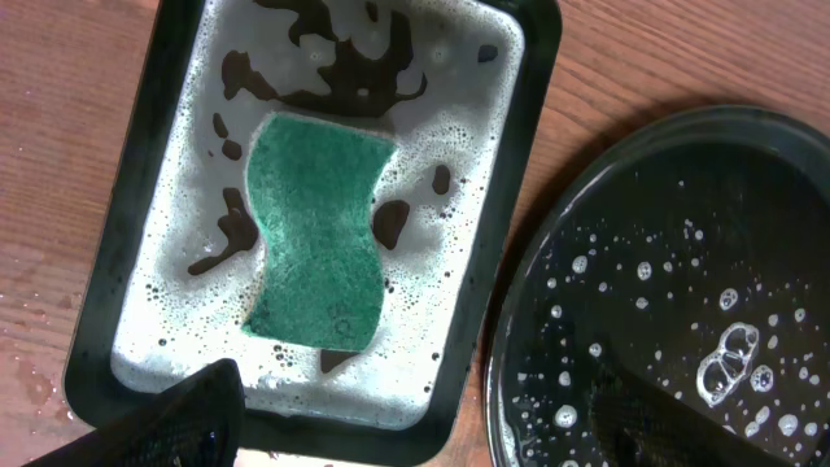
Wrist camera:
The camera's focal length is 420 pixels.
Determine the axial distance between the fingertips and the small rectangular soapy tray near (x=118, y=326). Reply in plain English.
3.9 inches in the pointing direction.
sideways offset the small rectangular soapy tray vs gripper
Reply in plain English.
6.0 inches to the left to line up with the small rectangular soapy tray.
Compute the distance between the fingertips and the green sponge. Reply in plain English.
Roughly 5.4 inches.
